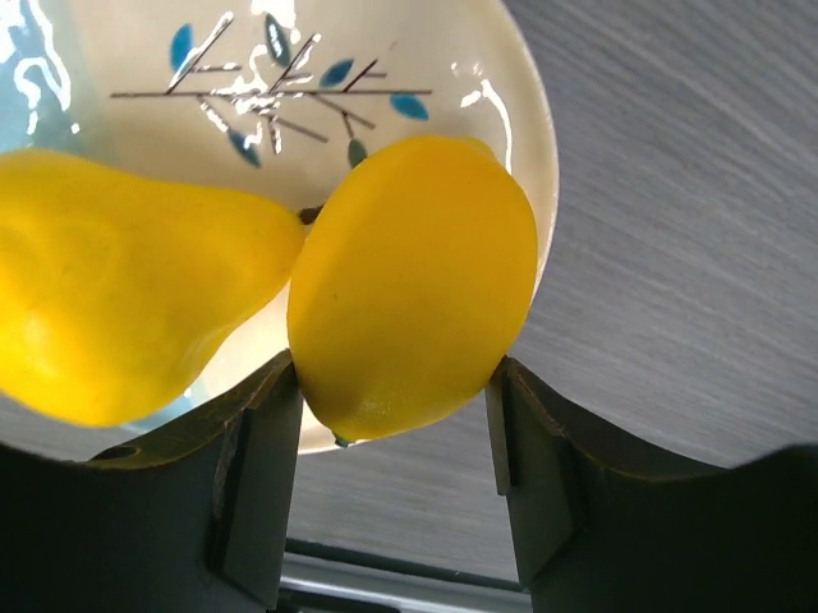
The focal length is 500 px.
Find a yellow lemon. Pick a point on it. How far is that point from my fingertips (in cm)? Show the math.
Where the fingertips would meet: pixel (401, 366), depth ≈ 14.9 cm
Yellow lemon: pixel (416, 280), depth ≈ 11.8 cm
Ahead = object depth − fingertip depth = 11.8 − 14.9 = -3.1 cm
Right of the fingertips ≈ 0.4 cm
Down from the fingertips ≈ -2.4 cm
Total distance = √(ahead² + right² + down²) = √((-3.1)² + 0.4² + (-2.4)²) = 3.9 cm
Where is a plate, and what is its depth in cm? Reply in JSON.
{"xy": [384, 65], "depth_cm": 14.5}
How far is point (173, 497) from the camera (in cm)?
6.1
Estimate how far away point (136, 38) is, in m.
0.137
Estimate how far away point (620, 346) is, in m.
0.226
